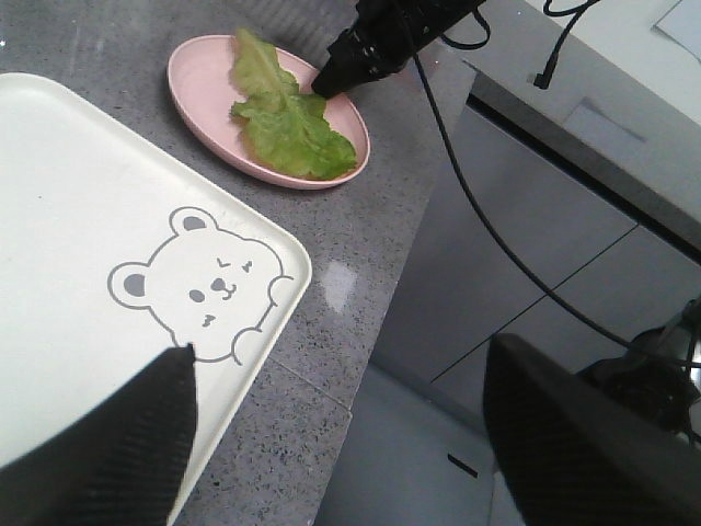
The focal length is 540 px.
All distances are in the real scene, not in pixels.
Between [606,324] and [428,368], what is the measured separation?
1.461 ft

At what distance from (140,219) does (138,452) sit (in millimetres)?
309

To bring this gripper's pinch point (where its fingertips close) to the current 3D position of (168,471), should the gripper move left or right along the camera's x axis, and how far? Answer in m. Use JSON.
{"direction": "left", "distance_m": 0.030}

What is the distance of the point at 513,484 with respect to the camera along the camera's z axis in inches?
4.14

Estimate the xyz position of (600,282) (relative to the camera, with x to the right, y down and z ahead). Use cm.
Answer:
(50.9, 8.1, 104.7)

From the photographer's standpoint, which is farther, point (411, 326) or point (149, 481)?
point (411, 326)

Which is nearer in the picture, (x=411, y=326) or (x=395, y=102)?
(x=395, y=102)

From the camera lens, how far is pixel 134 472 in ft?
0.274

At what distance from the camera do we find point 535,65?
978 mm

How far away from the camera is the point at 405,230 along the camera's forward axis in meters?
0.516

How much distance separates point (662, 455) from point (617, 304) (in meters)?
1.121

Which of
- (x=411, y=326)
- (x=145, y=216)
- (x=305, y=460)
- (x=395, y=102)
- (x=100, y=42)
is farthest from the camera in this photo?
(x=411, y=326)

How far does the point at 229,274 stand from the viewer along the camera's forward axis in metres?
0.379

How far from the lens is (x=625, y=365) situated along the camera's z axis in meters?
0.463

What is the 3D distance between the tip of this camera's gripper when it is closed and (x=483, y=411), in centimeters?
3.3

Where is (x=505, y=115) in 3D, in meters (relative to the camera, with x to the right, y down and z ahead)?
(0.285, -0.209, 0.915)

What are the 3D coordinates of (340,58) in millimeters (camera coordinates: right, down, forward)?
(4, -173, 518)

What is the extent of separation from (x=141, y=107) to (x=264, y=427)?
0.280 metres

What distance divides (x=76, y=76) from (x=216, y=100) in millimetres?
114

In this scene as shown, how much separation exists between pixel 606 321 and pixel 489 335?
245mm

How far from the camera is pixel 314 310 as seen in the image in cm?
39.9

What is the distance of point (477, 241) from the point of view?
1.083 m

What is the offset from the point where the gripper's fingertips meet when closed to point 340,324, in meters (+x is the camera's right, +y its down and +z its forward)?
(0.003, 0.033, 0.282)

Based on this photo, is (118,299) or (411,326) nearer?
(118,299)

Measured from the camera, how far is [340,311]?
0.410m

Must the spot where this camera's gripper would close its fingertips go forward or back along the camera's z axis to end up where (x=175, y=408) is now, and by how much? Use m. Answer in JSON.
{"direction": "back", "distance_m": 0.019}

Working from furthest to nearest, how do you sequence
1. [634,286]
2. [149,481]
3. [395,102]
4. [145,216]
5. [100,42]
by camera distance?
[634,286], [395,102], [100,42], [145,216], [149,481]
